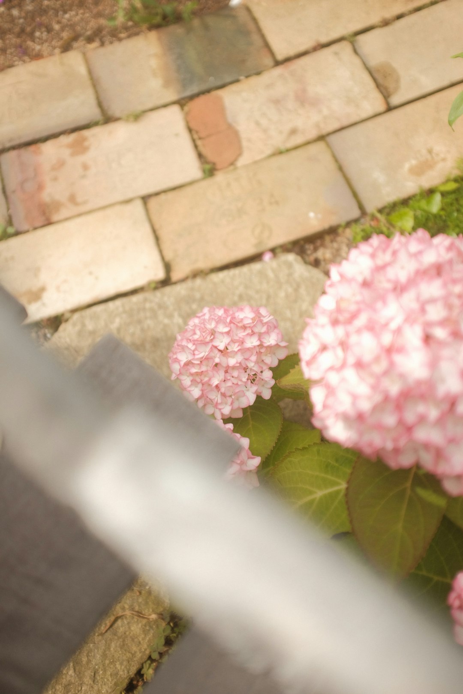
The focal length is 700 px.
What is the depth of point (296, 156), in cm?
85.4
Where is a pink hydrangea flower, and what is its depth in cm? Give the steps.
Location: (227, 358)
Opposite edges: (189, 396), (270, 315)
Apparent span = √((270 − 189)² + (396 − 315)²) = 115 px
True span ≈ 9.5 cm
Distance = focal length × true span ÷ apparent span = 700 × 9.5 ÷ 115 = 57.8 cm
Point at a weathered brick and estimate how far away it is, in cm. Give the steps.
Location: (250, 209)
Opposite edges: (158, 238), (344, 180)
Apparent span = √((344 − 158)² + (238 − 180)²) = 195 px
True span ≈ 23.2 cm
Distance = focal length × true span ÷ apparent span = 700 × 23.2 ÷ 195 = 83.3 cm
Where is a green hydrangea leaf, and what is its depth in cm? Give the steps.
Location: (394, 513)
Opposite edges: (377, 461), (411, 570)
Apparent span = √((411 − 377)² + (570 − 461)²) = 114 px
True span ≈ 7.5 cm
Distance = focal length × true span ÷ apparent span = 700 × 7.5 ÷ 114 = 46.1 cm
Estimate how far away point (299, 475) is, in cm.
52.6
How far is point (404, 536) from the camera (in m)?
0.454
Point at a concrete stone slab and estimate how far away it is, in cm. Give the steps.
Location: (186, 301)
Opposite edges: (46, 345), (326, 278)
Apparent span = √((326 − 46)² + (345 − 278)²) = 288 px
True span ≈ 32.6 cm
Distance = focal length × true span ÷ apparent span = 700 × 32.6 ÷ 288 = 79.2 cm
